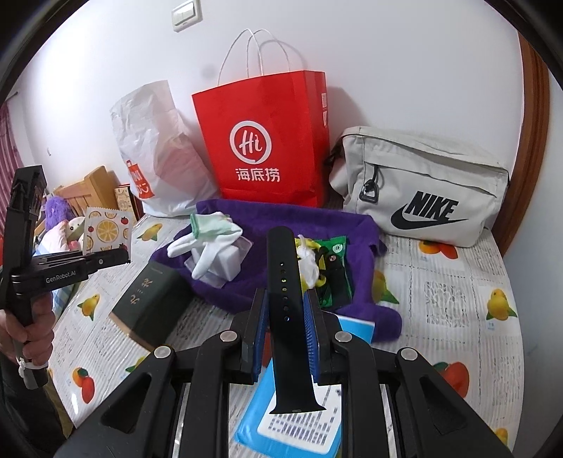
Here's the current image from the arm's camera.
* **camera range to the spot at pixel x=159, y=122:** 332 millimetres
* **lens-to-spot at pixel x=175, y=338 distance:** 264 millimetres
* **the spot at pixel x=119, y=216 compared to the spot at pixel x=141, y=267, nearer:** The spot at pixel x=119, y=216
